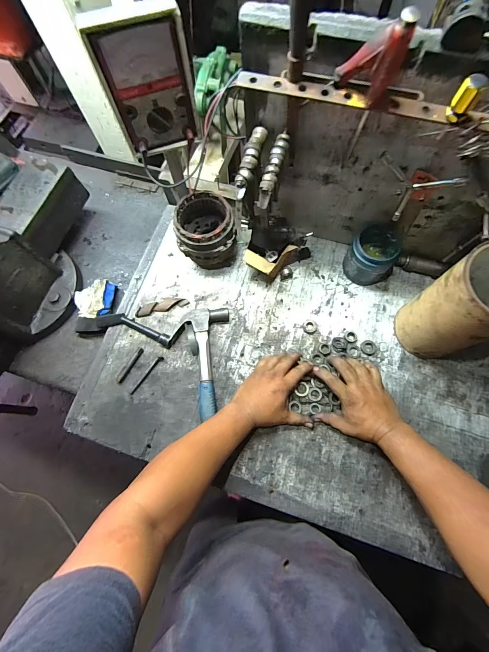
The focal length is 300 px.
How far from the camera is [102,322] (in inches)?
26.74

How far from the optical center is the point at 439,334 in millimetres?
506

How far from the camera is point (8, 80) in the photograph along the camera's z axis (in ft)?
3.799

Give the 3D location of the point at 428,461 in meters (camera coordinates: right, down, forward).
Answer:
(0.269, 0.198, 0.436)

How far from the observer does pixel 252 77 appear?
399 millimetres

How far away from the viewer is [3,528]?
1231 millimetres

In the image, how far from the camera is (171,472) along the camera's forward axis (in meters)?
0.392

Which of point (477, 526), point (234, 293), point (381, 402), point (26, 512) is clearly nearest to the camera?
point (477, 526)

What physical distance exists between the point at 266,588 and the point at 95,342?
0.593 meters

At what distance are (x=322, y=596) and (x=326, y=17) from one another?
62.4 cm

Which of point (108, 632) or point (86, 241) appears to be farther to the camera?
point (86, 241)

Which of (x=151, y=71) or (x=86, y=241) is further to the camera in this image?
(x=86, y=241)

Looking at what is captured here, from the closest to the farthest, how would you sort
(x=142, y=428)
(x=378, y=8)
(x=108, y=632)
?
(x=108, y=632), (x=142, y=428), (x=378, y=8)

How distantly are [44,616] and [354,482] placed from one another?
1.589ft

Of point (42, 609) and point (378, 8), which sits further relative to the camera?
point (378, 8)

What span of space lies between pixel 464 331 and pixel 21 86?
1.710 meters

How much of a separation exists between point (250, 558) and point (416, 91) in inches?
23.33

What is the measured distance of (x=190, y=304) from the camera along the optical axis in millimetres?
682

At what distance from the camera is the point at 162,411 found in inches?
23.81

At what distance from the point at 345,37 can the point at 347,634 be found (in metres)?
0.607

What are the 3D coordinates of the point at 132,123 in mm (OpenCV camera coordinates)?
(-174, -312, 462)

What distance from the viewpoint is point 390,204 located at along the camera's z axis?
566 mm

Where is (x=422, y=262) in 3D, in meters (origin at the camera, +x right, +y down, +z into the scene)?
(0.390, -0.140, 0.657)
